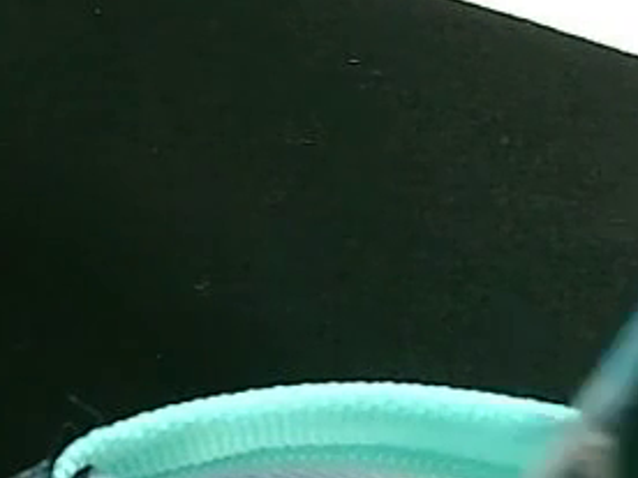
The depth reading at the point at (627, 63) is 33.3 centimeters.
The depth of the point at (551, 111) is 32.2 centimeters.
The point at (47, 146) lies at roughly 29.0 centimeters from the camera.
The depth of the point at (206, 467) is 16.2 centimeters.
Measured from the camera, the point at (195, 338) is 28.4 centimeters away.
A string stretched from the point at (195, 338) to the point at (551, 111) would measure 12.4 centimeters.
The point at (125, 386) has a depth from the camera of 27.6 centimeters.
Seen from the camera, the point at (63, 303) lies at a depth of 27.8 centimeters.
